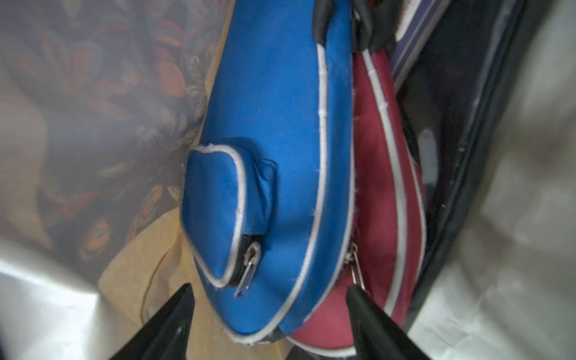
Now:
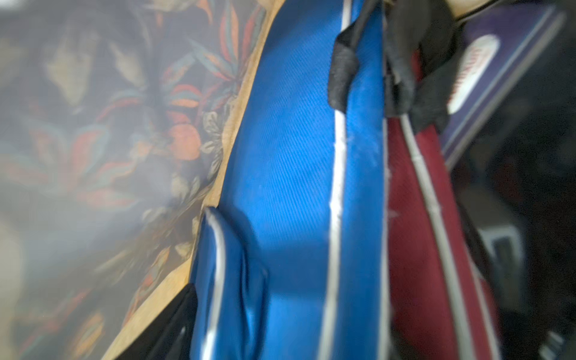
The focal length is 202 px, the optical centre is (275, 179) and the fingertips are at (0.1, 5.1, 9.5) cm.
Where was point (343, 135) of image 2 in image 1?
[324, 63]
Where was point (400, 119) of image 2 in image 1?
[361, 54]
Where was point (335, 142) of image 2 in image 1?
[319, 69]
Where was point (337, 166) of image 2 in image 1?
[321, 86]
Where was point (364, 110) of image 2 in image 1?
[338, 45]
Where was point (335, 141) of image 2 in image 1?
[319, 68]
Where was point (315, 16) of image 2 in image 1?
out of view
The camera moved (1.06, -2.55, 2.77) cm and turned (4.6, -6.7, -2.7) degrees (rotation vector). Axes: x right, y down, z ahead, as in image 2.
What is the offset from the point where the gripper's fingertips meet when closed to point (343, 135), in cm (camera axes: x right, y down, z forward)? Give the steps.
Match in image 1: (324, 63)
Lens distortion: small, but non-square pixels can throw off triangulation
Depth by eye ~ 8.0 cm
Right of the camera = (x - centre x) * depth / focal length = (343 - 275) * 8.0 / 202 = 2.7 cm
Down from the camera = (y - centre y) * depth / focal length = (135 - 179) * 8.0 / 202 = -1.7 cm
Offset = (right, down, depth) - fingertips = (2.7, -1.7, 8.0) - (0.1, 5.1, 9.5) = (2.6, -6.8, -1.5) cm
Between the fingers? no
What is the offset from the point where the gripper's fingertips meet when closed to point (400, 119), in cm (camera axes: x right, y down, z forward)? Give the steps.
Match in image 1: (361, 54)
Lens distortion: small, but non-square pixels can throw off triangulation
Depth by eye ~ 8.3 cm
Right of the camera ~ 5.1 cm
Down from the camera ~ -2.3 cm
Offset = (right, down, depth) - fingertips = (5.1, -2.3, 8.3) - (0.1, 5.1, 9.5) = (5.0, -7.4, -1.2) cm
Between the fingers? no
